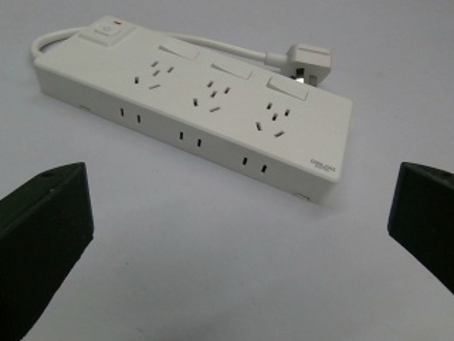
Prompt: Which is at less depth: the plug at [304, 66] or the power strip at [231, 111]?
1. the plug
2. the power strip
Response: 2.

